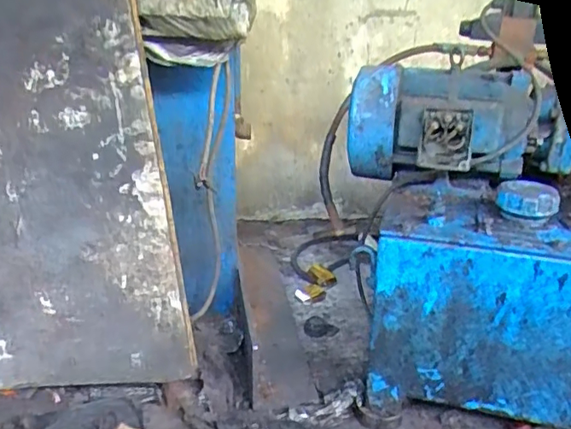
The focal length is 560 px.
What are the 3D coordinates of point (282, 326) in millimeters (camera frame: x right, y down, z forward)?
(-7, 216, 1081)

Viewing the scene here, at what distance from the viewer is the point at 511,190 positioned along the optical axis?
0.770m

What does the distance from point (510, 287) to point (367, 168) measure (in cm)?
31.8

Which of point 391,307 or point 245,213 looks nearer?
point 391,307

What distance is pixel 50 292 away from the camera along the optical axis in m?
0.835

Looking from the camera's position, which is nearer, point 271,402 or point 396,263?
point 396,263

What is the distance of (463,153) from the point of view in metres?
0.860

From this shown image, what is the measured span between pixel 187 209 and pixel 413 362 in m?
0.475

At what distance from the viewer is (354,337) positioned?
1.058 metres

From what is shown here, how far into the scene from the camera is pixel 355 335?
41.82 inches

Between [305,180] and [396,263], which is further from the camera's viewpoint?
[305,180]

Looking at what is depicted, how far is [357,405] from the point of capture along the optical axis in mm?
853

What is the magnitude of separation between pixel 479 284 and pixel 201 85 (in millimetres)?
542

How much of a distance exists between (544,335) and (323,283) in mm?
560

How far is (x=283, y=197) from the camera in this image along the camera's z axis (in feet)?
5.247

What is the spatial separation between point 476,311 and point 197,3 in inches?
24.22

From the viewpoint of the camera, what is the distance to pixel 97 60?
2.642 feet

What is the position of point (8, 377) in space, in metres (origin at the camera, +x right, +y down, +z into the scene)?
(-0.421, 0.247, 0.845)

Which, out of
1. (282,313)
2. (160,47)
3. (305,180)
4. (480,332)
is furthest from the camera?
(305,180)

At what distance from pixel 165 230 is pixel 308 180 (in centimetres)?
85.5

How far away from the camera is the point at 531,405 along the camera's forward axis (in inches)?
30.68

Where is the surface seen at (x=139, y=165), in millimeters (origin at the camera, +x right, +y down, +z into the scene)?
(-203, -68, 774)

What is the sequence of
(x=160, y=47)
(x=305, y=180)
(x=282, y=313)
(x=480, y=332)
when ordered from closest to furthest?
1. (x=480, y=332)
2. (x=160, y=47)
3. (x=282, y=313)
4. (x=305, y=180)
